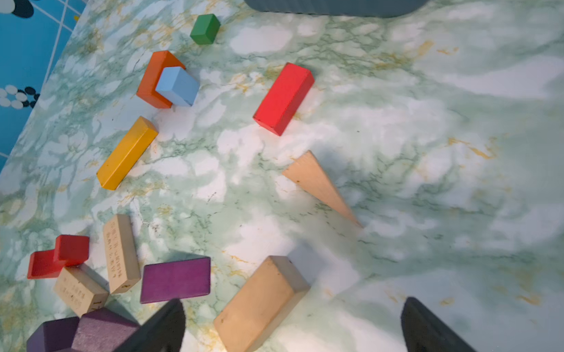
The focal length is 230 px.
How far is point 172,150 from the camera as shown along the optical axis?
0.266 metres

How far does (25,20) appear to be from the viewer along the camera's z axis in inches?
20.60

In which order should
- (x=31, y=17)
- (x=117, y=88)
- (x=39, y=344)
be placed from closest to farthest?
(x=39, y=344) → (x=117, y=88) → (x=31, y=17)

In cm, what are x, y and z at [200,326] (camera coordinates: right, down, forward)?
(-6.6, 11.5, 18.8)

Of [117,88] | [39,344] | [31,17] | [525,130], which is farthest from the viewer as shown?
[31,17]

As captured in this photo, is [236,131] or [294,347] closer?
[294,347]

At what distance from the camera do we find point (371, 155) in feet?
0.573

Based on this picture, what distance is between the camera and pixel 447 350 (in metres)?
0.064

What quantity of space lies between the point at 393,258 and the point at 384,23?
18.8 cm

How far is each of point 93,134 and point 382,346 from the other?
44.3 cm

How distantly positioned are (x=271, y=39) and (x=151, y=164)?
19.3cm

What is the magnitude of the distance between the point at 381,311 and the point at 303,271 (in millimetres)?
56

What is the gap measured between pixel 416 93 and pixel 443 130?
1.37 inches

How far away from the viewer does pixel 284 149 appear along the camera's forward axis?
20.8 cm

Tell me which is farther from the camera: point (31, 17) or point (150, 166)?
point (31, 17)

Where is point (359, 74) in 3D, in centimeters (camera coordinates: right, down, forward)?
(6.8, -8.2, 20.0)

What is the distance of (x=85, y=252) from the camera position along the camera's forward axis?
276 mm

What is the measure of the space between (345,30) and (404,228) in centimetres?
17.8

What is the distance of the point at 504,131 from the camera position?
146 millimetres

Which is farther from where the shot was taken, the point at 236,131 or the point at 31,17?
the point at 31,17

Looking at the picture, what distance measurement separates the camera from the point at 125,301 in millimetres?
229

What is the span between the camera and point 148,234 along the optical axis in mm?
242

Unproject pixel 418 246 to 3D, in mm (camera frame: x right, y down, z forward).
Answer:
(88, 42, 146)
